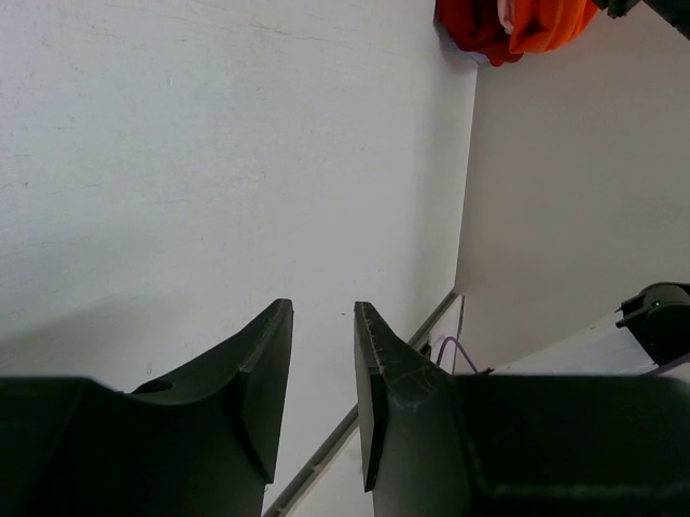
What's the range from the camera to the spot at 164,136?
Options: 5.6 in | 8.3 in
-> 8.3 in
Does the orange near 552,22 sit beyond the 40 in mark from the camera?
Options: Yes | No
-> No
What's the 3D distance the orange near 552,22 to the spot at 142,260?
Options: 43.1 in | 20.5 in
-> 20.5 in
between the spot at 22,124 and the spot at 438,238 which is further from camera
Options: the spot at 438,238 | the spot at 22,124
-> the spot at 438,238
